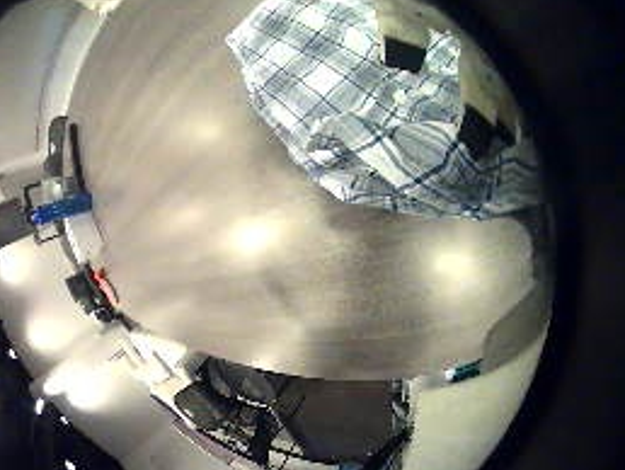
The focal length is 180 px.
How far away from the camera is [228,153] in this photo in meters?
0.206

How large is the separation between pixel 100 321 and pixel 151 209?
188.43 inches

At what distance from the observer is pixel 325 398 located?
4.595ft

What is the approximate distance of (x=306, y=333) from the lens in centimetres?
26.2

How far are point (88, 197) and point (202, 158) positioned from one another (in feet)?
1.983

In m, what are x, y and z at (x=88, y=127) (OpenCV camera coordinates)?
(-0.649, -0.411, 0.228)

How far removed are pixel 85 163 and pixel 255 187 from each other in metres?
0.708

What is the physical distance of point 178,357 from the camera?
97.7 cm

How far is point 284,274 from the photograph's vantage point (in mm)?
241

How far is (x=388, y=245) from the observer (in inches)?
8.12

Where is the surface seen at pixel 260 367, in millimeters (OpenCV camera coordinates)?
(-86, 279, 315)

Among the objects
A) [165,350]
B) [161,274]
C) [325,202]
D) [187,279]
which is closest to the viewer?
[325,202]

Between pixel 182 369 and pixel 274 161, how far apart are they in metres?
1.422

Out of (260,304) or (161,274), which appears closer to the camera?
(260,304)

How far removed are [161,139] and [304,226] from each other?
10.87 inches

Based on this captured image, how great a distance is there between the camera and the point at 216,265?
260 millimetres

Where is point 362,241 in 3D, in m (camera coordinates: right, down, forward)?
(0.055, 0.006, 0.210)

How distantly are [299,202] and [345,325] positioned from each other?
17.5cm

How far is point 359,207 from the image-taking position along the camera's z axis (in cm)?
20.1

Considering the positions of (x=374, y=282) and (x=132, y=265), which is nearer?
(x=374, y=282)

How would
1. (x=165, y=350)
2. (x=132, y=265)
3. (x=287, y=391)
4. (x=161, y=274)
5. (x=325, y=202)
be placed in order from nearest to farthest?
1. (x=325, y=202)
2. (x=161, y=274)
3. (x=132, y=265)
4. (x=165, y=350)
5. (x=287, y=391)

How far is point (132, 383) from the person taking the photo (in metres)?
1.675

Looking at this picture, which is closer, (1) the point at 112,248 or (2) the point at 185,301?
(2) the point at 185,301
